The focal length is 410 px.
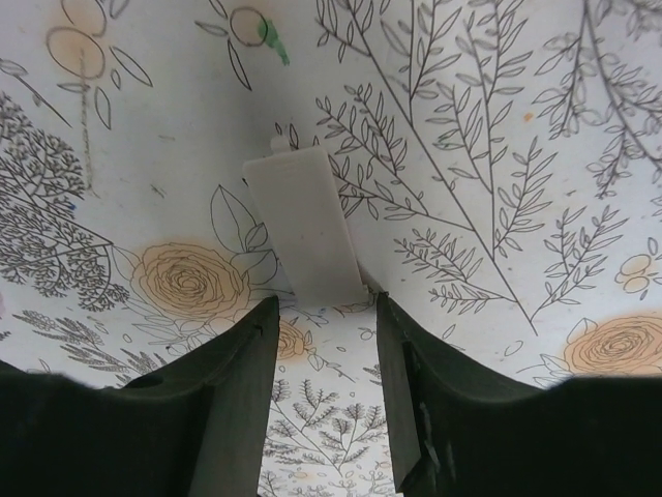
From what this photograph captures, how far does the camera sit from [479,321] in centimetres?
15.6

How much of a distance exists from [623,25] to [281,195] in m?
0.091

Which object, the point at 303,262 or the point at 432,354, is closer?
the point at 432,354

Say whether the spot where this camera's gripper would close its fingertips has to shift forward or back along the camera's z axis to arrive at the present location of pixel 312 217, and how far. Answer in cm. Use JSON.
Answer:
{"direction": "back", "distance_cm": 2.5}

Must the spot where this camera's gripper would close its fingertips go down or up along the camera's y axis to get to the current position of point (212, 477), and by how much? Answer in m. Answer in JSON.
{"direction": "down", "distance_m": 0.020}

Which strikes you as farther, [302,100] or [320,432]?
[320,432]

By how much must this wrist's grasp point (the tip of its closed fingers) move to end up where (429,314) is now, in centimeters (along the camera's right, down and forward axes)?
(3.8, 0.4, 0.4)

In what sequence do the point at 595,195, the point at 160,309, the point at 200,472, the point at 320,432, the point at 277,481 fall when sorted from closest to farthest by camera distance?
the point at 200,472 → the point at 595,195 → the point at 160,309 → the point at 320,432 → the point at 277,481

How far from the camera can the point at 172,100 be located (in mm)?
102

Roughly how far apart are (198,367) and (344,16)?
82mm

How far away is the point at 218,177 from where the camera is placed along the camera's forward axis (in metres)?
0.116

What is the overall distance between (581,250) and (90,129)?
15.1cm

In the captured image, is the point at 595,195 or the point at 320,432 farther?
the point at 320,432

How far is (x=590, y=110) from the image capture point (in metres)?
0.102

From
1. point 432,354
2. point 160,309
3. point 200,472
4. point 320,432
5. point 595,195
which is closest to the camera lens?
point 200,472

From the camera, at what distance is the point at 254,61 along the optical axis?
95mm

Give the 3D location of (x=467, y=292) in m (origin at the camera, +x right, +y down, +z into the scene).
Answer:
(0.048, 0.014, 0.145)

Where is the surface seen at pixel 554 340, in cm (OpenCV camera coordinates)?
(9.0, 3.5, 16.2)

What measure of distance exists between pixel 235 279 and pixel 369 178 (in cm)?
6.0

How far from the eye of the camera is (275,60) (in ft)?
0.312

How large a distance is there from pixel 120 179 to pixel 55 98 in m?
0.025

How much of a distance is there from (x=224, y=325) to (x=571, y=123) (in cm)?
13.3

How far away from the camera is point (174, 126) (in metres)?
0.106

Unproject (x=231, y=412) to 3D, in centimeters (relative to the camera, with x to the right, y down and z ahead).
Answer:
(-1.9, 3.1, 7.8)

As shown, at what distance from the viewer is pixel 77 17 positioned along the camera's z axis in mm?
90

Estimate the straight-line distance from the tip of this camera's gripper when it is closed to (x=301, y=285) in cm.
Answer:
1.3

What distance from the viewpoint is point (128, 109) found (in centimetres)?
10.3
